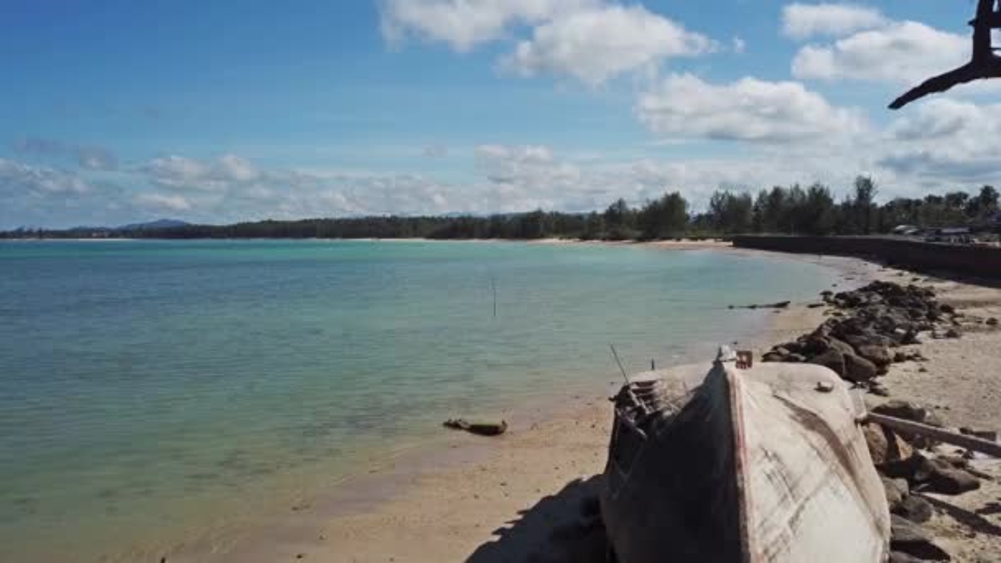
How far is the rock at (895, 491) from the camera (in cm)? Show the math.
Endpoints: (882, 475), (893, 511)
Physical size ≈ 33.5 cm
Size in the image = √((893 − 882)² + (511 − 475)²) = 38 px
Focal length ≈ 820 px
Depth = focal length × physical size ÷ size in the image = 820 × 33.5 ÷ 38 = 722.9 cm
